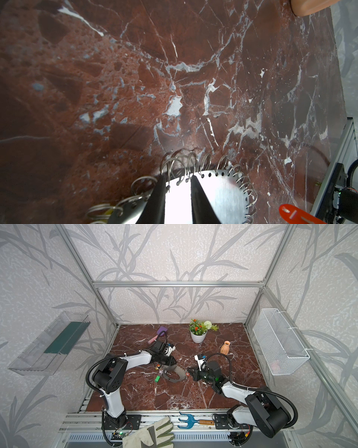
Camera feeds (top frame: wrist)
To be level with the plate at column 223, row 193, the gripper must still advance 3 cm.
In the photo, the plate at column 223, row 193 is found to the right of the gripper.
